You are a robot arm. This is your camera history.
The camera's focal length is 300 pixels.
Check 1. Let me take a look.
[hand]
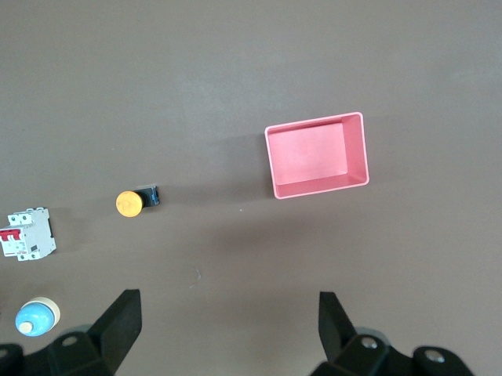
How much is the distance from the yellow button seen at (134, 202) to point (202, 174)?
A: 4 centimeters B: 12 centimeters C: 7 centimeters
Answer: B: 12 centimeters
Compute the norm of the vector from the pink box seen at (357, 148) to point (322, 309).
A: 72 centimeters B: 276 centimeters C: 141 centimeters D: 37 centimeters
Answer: D: 37 centimeters
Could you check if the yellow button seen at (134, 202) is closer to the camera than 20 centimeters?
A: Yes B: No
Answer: B: No
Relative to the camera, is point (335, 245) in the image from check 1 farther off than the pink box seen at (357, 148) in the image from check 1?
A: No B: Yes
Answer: B: Yes
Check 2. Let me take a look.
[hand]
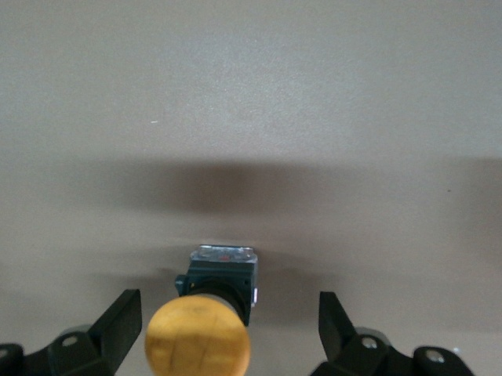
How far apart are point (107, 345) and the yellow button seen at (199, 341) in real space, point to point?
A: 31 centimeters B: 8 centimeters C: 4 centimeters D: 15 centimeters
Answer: C: 4 centimeters
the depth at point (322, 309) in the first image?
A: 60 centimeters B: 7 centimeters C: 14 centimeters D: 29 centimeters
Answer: C: 14 centimeters
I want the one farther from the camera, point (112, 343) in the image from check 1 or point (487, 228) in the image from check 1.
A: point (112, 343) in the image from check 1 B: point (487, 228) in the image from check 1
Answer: B: point (487, 228) in the image from check 1
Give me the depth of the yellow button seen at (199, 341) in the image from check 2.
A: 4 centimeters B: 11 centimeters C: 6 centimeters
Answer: B: 11 centimeters
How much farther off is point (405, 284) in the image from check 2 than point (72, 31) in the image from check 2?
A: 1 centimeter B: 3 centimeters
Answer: B: 3 centimeters
